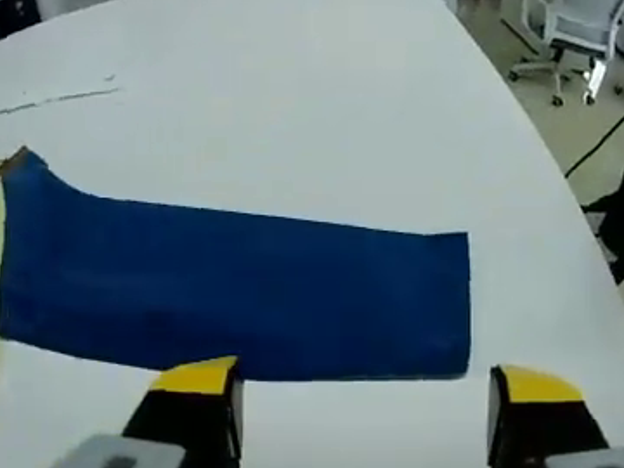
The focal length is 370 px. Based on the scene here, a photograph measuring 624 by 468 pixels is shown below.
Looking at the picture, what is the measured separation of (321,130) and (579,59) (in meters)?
2.61

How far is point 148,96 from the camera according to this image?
0.37 m

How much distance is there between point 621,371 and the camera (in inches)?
5.73

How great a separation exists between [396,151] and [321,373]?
183 mm

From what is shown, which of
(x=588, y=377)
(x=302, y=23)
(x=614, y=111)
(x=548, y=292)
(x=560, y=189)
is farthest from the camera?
(x=614, y=111)

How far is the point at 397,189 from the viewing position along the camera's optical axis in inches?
9.87

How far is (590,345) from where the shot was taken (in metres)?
0.16

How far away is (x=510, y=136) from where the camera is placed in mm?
289

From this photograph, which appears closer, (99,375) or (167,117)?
(99,375)

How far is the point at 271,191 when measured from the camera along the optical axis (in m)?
0.26

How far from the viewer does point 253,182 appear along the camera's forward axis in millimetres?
263

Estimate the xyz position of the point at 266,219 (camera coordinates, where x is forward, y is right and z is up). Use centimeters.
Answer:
(23.7, -3.0, 0.9)

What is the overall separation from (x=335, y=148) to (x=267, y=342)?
16.5cm

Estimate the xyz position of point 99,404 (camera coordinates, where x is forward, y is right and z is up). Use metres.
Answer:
(0.161, -0.119, -0.096)

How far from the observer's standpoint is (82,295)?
0.653 feet

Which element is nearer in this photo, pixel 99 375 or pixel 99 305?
pixel 99 375

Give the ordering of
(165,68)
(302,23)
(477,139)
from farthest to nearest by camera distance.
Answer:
(302,23) → (165,68) → (477,139)

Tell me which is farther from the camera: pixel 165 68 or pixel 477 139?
pixel 165 68

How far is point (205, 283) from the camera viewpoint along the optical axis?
206mm

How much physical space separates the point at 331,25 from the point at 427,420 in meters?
0.52

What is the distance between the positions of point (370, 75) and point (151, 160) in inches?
9.52

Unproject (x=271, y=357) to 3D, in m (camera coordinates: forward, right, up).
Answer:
(0.179, -0.022, -0.064)

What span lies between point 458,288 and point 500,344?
1.61 inches
